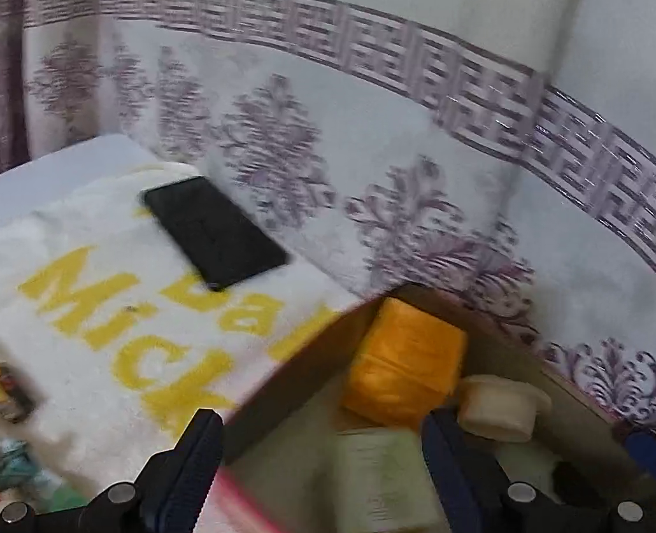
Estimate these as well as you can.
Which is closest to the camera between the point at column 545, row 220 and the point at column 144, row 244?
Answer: point at column 545, row 220
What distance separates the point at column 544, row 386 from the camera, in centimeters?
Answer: 22.0
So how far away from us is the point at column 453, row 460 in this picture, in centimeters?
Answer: 8.2
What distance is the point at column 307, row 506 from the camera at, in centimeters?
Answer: 17.8
